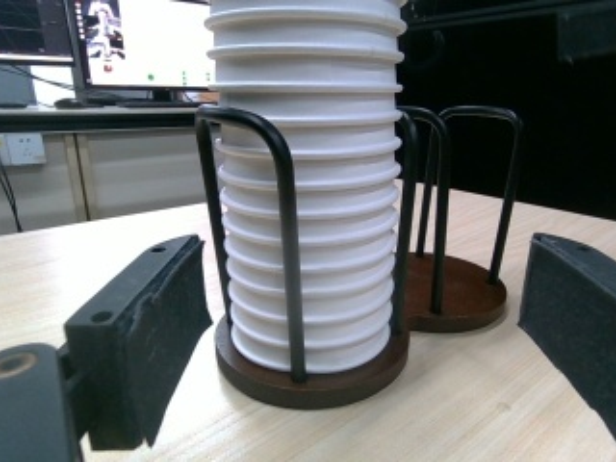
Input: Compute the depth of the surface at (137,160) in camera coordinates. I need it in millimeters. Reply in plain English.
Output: From where the picture was taken, the surface at (137,160) is about 1474 mm away.
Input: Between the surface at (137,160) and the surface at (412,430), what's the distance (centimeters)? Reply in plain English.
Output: In the real scene, the surface at (137,160) and the surface at (412,430) are separated by 148.4 cm, point to point.
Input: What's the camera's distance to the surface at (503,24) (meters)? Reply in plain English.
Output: The range from the camera to the surface at (503,24) is 1.126 m.
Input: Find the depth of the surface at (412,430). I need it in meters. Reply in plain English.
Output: The distance between the lens and the surface at (412,430) is 0.177 m.
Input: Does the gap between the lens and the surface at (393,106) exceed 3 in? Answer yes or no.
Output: yes
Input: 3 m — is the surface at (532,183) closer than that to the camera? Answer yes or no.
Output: yes
